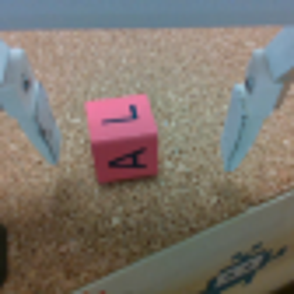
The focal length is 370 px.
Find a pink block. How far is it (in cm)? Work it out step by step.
Position in the image: (124, 131)
Edge pixels: (118, 100), (129, 176)
Apparent size = √((129 - 118)² + (176 - 100)²) = 77 px
True size ≈ 4.2 cm
Distance from the camera = focal length · true size / apparent size = 370 · 4.2 / 77 = 20.2 cm
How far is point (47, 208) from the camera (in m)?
0.199
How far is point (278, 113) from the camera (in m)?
0.244
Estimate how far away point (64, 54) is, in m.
0.297
